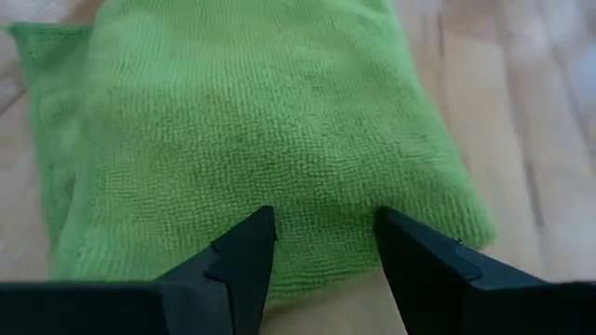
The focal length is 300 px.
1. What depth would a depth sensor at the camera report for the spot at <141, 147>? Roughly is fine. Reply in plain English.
Close to 4 inches.
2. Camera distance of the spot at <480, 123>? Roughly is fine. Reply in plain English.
Close to 7 inches.
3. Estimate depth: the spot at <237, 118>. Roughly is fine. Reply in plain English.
The camera is 5 inches from the spot at <237, 118>.
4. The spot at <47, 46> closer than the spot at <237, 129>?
no
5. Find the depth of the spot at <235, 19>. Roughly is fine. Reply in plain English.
That's 6 inches.
